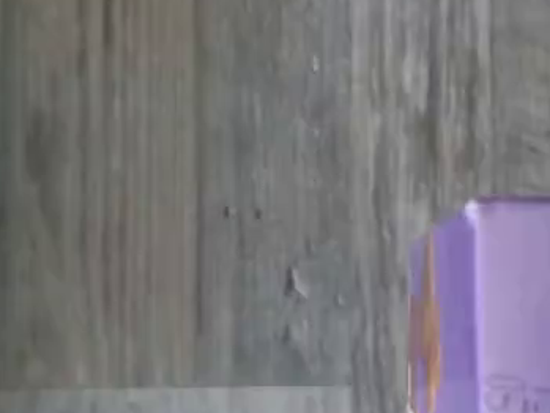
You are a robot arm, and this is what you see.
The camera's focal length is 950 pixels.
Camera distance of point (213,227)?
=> 0.503 m
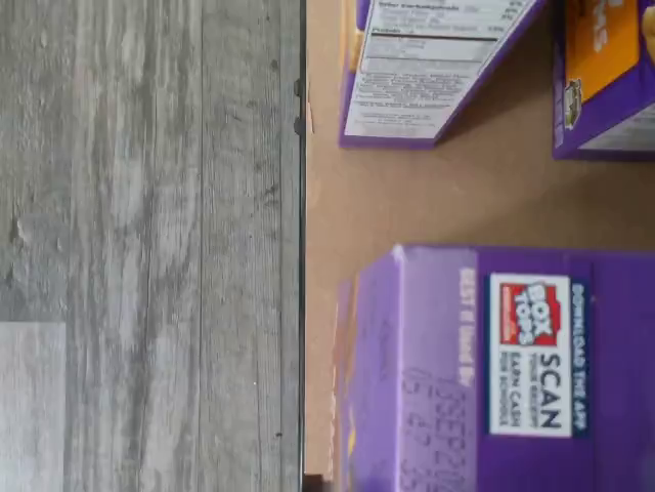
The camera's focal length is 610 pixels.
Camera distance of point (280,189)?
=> 0.370 m
